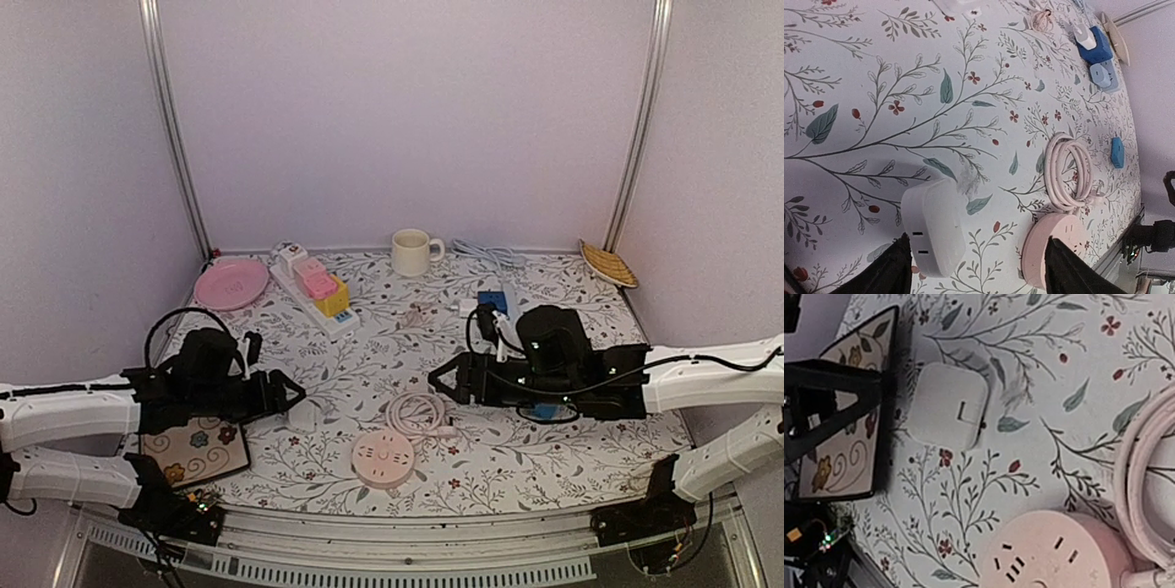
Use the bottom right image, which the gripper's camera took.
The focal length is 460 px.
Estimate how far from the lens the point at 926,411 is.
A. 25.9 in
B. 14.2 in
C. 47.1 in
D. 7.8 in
B. 14.2 in
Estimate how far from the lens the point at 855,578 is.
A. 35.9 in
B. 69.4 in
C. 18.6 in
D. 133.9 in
C. 18.6 in
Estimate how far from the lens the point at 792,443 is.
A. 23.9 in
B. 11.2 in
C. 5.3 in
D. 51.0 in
B. 11.2 in
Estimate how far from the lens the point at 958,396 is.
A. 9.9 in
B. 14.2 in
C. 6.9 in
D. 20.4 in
B. 14.2 in
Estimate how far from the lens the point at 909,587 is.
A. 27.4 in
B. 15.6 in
B. 15.6 in
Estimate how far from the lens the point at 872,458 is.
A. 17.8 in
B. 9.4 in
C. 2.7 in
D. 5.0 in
A. 17.8 in
